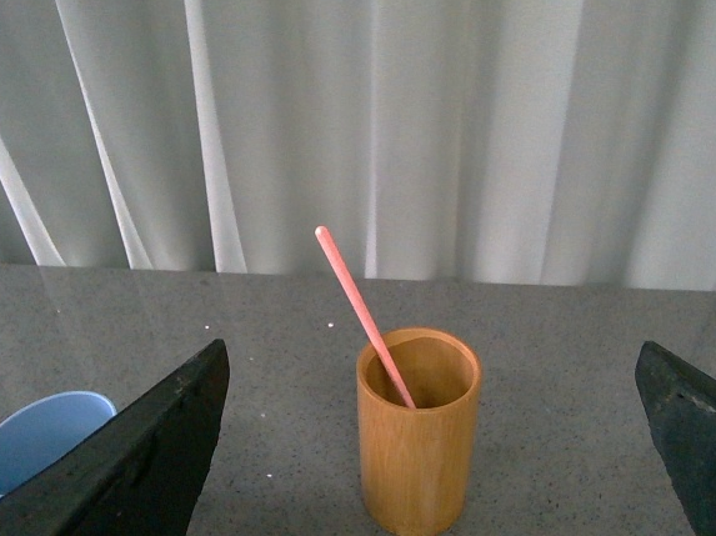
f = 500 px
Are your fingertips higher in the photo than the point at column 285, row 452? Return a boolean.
True
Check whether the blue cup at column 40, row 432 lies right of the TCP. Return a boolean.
False
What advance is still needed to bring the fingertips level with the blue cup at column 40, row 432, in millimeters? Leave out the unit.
146
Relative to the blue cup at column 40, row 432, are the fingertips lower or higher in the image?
Higher
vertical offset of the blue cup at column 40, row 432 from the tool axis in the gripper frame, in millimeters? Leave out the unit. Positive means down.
207
